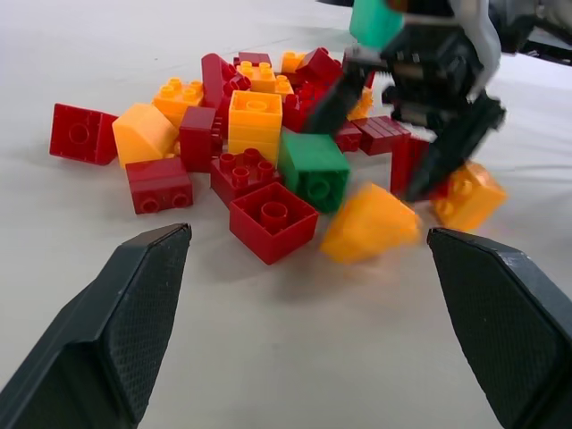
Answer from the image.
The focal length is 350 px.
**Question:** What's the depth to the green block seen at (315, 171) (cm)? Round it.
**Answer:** Approx. 18 cm

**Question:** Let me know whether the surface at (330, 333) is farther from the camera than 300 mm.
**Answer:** Nope

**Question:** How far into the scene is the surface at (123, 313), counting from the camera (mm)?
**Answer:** Approx. 62 mm

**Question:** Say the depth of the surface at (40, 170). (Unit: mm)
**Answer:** Approx. 197 mm

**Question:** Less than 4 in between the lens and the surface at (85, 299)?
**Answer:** Yep

